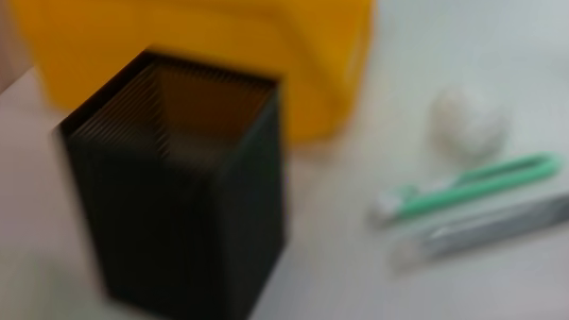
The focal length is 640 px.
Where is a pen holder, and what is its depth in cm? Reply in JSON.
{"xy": [168, 178], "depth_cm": 24.5}
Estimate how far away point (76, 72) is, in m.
0.418
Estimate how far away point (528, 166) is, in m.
0.397
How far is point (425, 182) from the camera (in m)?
0.390
